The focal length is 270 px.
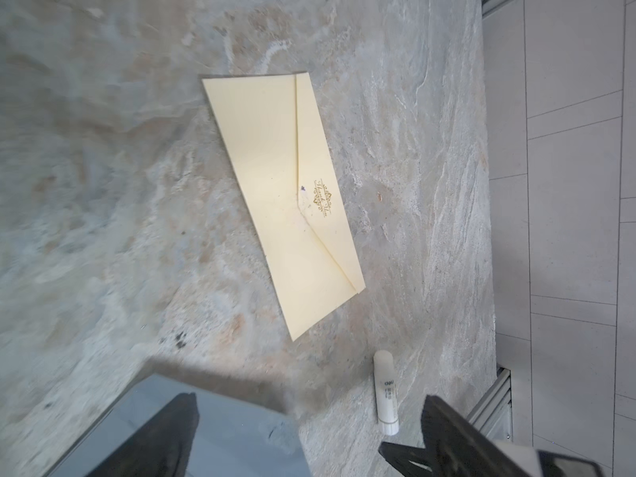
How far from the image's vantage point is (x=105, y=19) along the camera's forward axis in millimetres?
176

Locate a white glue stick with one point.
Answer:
(384, 392)

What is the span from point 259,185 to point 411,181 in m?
0.24

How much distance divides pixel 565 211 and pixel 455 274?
26.1 centimetres

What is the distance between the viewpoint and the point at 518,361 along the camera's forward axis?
0.62 metres

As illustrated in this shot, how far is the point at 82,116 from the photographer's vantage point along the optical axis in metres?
0.17

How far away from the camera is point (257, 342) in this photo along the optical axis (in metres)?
0.23

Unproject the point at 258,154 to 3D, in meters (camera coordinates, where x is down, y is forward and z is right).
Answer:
(-0.069, 0.239, -0.054)

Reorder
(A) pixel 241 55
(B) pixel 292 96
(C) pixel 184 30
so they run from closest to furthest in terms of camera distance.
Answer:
1. (C) pixel 184 30
2. (A) pixel 241 55
3. (B) pixel 292 96

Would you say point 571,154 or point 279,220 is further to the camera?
point 571,154

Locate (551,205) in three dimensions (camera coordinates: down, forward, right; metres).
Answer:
(-0.058, 0.536, 0.454)

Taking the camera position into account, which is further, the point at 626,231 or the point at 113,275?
the point at 626,231

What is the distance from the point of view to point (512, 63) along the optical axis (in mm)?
555

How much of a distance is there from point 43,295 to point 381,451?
0.28 meters

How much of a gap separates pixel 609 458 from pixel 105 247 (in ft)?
2.91

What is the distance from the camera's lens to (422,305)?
404 millimetres

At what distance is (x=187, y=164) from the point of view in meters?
0.20

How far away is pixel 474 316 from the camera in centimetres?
51.5
